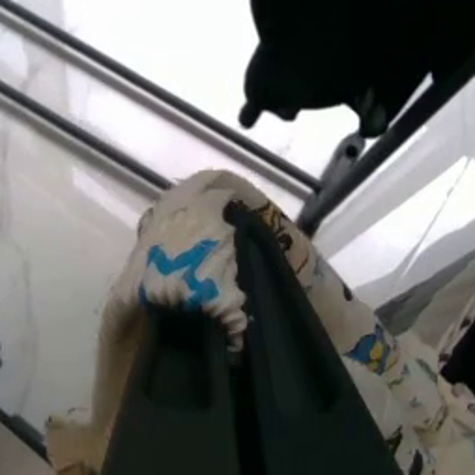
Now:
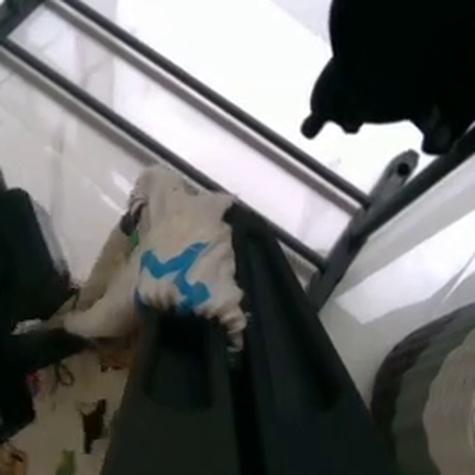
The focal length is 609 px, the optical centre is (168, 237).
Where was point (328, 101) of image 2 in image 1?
[261, 91]
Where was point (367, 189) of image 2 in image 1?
[317, 174]
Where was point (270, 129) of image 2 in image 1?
[218, 122]
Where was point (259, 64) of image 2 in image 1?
[201, 54]
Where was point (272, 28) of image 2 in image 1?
[212, 17]
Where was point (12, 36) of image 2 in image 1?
out of view
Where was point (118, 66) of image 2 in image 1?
[59, 67]
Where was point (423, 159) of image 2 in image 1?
[368, 140]
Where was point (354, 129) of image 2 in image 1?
[291, 117]
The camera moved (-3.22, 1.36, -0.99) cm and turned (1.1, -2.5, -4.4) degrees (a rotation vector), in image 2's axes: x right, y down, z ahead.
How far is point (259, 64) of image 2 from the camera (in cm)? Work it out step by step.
In image 1: (201, 54)
Lens distortion: small
Without the rotation = (201, 54) rotated by (-1.1, 2.5, 4.4) degrees = (241, 70)
Disparity in x = 241 − 259 = -18 px
Pixels from centre = 241 − 168 = 73 px
Depth = (focal length × move right − pixels from centre × move ahead) ÷ disparity = (609 × (-3.22) − 73 × (-0.99)) ÷ (-18) = (-1960.98 − (-72.27)) ÷ (-18) = -1888.71 ÷ (-18) = 104.9 cm
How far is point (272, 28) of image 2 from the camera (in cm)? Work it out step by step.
In image 1: (212, 17)
Lens distortion: small
Without the rotation = (212, 17) rotated by (-1.1, 2.5, 4.4) degrees = (255, 34)
Disparity in x = 255 − 272 = -17 px
Pixels from centre = 255 − 168 = 87 px
Depth = (focal length × move right − pixels from centre × move ahead) ÷ disparity = (609 × (-3.22) − 87 × (-0.99)) ÷ (-17) = (-1960.98 − (-86.13)) ÷ (-17) = -1874.85 ÷ (-17) = 110.3 cm
